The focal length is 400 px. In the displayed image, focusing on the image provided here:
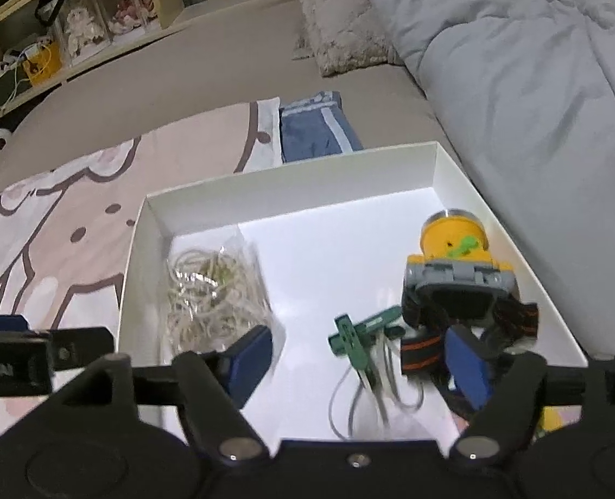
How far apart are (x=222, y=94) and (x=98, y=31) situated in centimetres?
66.5

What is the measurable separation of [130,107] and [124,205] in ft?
1.042

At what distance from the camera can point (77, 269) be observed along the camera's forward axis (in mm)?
387

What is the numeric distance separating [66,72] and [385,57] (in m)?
0.900

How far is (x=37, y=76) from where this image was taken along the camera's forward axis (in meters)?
0.928

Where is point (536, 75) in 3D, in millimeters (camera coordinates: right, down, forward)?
(200, -156, 294)

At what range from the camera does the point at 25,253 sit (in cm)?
43.1

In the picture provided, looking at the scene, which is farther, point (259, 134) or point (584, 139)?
point (259, 134)

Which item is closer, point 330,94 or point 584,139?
point 584,139

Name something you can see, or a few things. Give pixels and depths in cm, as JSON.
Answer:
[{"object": "white open box", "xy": [300, 179], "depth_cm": 34.9}, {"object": "grey duvet", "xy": [598, 36], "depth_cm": 25.7}, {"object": "black strap", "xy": [519, 318], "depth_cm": 22.6}]

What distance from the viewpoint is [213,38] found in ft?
2.582

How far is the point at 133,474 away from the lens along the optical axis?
0.050 meters

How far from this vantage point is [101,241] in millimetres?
410

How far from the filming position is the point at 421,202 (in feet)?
1.161

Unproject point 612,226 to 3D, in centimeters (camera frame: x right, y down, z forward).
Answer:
(19.3, -1.3, 20.5)

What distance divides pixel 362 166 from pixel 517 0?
285mm

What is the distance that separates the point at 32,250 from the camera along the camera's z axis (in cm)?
42.9

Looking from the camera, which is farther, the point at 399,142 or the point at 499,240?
the point at 399,142
